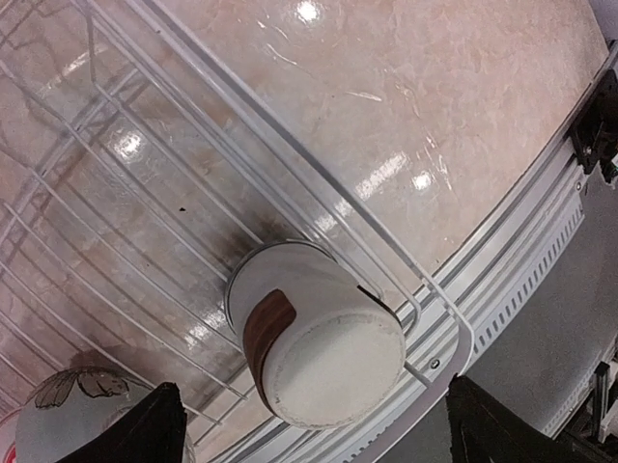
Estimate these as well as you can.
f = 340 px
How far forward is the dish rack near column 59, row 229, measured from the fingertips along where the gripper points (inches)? About 3.9 in.
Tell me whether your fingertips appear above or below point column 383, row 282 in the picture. Below.
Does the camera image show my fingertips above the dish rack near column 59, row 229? No.
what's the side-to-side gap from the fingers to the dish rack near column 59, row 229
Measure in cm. 16.0 cm left.
